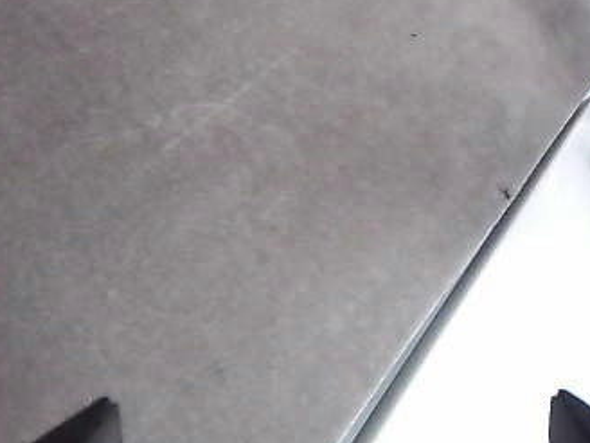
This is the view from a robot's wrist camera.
lens-to-spot at pixel column 78, row 269 distance	33.3 cm
depth to the spot at pixel column 416, row 440	37.6 cm
the spot at pixel column 563, row 330 ↔ the spot at pixel column 340, row 328 distance	14.4 cm
depth of the spot at pixel column 339, row 119	42.7 cm
